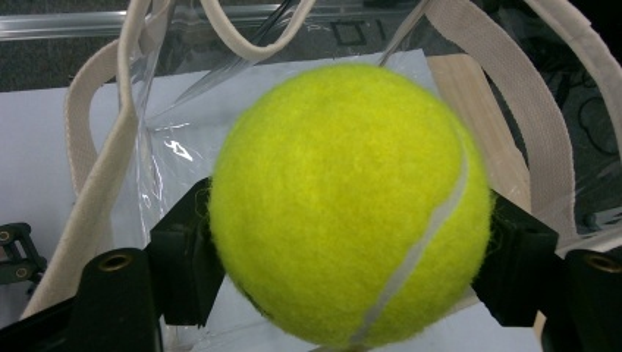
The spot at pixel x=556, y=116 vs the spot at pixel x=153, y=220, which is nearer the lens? the spot at pixel x=556, y=116
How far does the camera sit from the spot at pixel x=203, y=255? 7.4 cm
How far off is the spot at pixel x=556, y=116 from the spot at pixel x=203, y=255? 22.3 cm
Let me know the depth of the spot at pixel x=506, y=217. 7.5 cm
